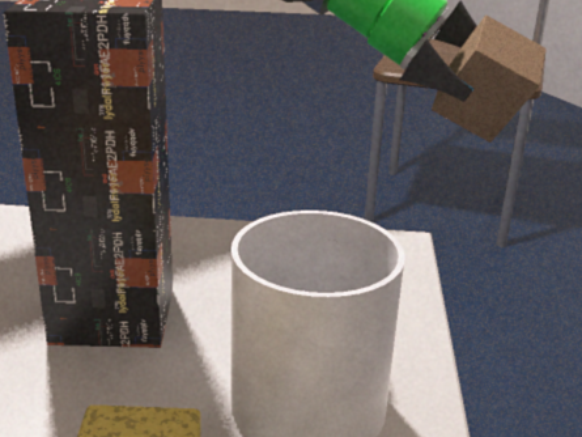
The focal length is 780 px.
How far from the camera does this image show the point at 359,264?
1.438 ft

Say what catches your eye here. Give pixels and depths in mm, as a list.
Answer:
- mug [309, 340]: 370 mm
- box [94, 160]: 424 mm

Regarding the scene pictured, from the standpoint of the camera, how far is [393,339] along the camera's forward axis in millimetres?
402

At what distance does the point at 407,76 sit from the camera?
26.56 inches

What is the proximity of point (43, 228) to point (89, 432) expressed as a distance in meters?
0.13

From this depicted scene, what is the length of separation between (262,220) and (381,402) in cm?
11.5

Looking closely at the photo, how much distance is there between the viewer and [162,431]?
0.37 m

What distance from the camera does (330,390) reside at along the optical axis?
385mm

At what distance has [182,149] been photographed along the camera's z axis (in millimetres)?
2773

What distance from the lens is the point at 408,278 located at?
0.57 meters

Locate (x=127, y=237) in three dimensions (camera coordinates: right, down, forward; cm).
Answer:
(-9.4, 1.1, 44.7)

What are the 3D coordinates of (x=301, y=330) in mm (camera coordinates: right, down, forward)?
(5, 53, 368)

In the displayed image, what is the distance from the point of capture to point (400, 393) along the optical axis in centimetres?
45.6
